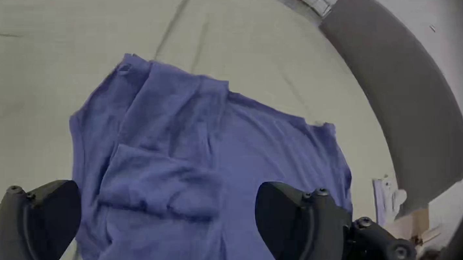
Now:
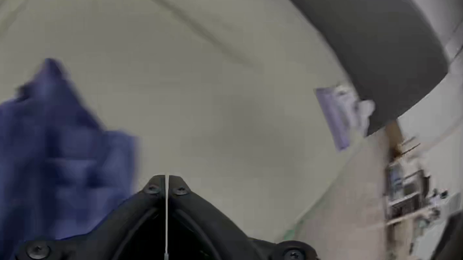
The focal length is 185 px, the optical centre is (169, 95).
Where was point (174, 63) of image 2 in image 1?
[316, 158]
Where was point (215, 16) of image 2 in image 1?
[329, 117]
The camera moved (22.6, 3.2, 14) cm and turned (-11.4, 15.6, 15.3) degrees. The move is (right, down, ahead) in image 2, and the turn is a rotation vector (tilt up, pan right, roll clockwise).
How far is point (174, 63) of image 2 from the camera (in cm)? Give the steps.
In image 1: (316, 158)
Lens distortion: too large to triangulate
Estimated depth ≈ 24.2 cm
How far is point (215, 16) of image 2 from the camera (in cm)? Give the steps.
In image 1: (329, 117)
Lens distortion: too large to triangulate
Estimated depth ≈ 35.4 cm
